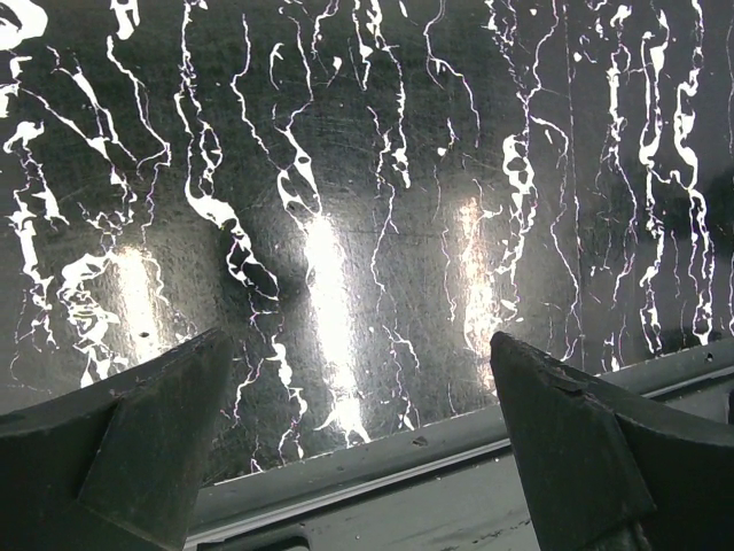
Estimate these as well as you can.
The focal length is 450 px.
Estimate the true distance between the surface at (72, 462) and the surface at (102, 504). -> Approximately 1.3 cm.
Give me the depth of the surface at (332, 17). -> Approximately 28.0 cm.
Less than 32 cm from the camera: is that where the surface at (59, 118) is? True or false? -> true
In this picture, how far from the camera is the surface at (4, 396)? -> It's 24.9 cm away.
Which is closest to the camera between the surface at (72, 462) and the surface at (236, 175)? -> The surface at (72, 462) is closest.
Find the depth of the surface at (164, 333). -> 27.1 cm or so.
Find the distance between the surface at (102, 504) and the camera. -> Its depth is about 7.6 cm.
